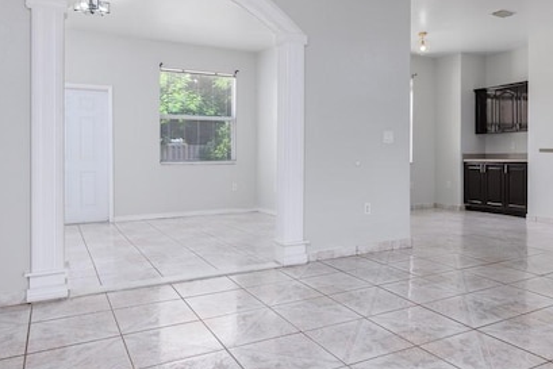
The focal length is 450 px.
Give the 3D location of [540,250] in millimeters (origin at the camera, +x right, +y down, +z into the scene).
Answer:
(2740, 687, 4562)

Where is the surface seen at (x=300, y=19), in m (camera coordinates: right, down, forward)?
(0.22, -1.50, 4.02)

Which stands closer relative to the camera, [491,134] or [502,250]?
[502,250]

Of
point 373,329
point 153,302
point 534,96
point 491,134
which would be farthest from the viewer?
point 491,134

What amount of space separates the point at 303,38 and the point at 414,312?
250 centimetres

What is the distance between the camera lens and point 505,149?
7.67 meters

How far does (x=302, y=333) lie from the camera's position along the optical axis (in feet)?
8.40

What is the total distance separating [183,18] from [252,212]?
3400mm

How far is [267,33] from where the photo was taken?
6.53 m

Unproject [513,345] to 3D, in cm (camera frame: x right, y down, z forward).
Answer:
(124, 84, 233)

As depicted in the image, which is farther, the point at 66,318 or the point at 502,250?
the point at 502,250

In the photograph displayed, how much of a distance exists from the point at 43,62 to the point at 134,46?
414 cm

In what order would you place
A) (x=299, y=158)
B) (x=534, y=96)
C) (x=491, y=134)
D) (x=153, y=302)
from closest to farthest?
(x=153, y=302), (x=299, y=158), (x=534, y=96), (x=491, y=134)

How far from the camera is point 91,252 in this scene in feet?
15.7

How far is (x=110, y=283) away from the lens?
3610mm

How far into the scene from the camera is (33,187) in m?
3.13

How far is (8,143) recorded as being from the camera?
306 centimetres

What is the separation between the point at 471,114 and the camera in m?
7.92

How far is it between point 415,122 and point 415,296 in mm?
5669

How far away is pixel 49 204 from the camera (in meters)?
3.17

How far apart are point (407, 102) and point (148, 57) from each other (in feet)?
14.1

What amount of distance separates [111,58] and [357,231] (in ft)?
15.4

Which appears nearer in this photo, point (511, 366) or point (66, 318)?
point (511, 366)
